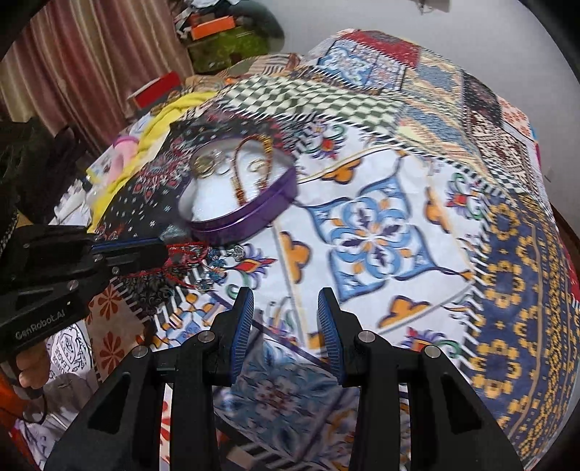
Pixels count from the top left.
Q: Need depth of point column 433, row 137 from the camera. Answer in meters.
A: 0.193 meters, roughly.
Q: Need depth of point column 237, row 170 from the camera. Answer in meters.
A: 0.179 meters, roughly.
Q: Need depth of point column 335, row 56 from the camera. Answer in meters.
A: 0.404 meters, roughly.
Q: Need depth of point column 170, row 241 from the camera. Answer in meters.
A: 0.177 meters, roughly.
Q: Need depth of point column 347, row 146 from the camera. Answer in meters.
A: 0.190 meters, roughly.
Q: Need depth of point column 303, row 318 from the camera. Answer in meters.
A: 0.142 meters, roughly.
